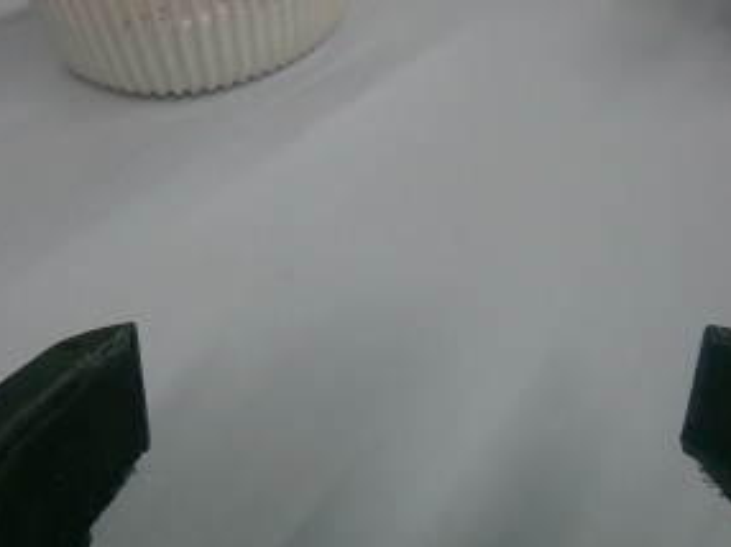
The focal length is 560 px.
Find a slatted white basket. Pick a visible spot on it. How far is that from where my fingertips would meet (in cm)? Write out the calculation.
Where the fingertips would meet: at (412, 343), depth ≈ 11.4 cm
Slatted white basket: at (157, 47), depth ≈ 22.3 cm
Ahead = object depth - fingertip depth = 22.3 - 11.4 = 10.9 cm
Right of the fingertips ≈ -9.4 cm
Down from the fingertips ≈ -11.3 cm
Straight-line distance = sqrt(ahead^2 + right^2 + down^2) = sqrt(10.9^2 + (-9.4)^2 + (-11.3)^2) = 18.3 cm
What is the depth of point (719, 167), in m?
0.221
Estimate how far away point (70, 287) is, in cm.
17.9
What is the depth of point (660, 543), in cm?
13.2
